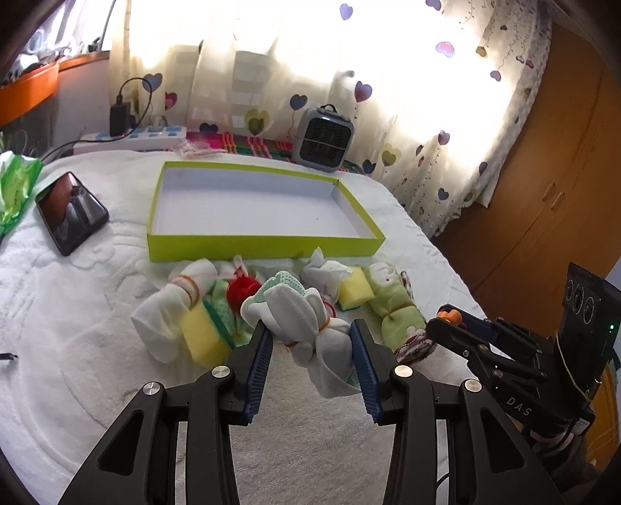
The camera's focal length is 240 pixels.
Q1. How far away from the viewer does the small grey heater at (324, 140) sit?
[A] 697 millimetres
[B] 449 millimetres
A1. B

Q2. Point (153, 248) closer than the yellow sponge at (202, 333)?
[A] No
[B] Yes
A2. A

Q3. Give an estimate of the distance between the yellow sponge at (202, 333) and point (467, 321).
[A] 205 millimetres
[B] 390 millimetres
A3. A

Q4. Please determine whether point (183, 294) is closer to the camera than the shallow lime-green tray at (255, 246).
[A] No
[B] Yes
A4. B

Q5. distance camera the white power strip at (131, 138)
[A] 315 millimetres
[B] 1146 millimetres
[C] 2187 millimetres
[D] 601 millimetres
A5. A

Q6. From the viewpoint of this shot, is point (310, 208) under 200 millimetres away?
[A] No
[B] Yes
A6. A

Q7. dist the small grey heater at (324, 140) to the white power strip at (131, 138)?
[A] 394 millimetres
[B] 253 millimetres
[C] 955 millimetres
[D] 613 millimetres
A7. A

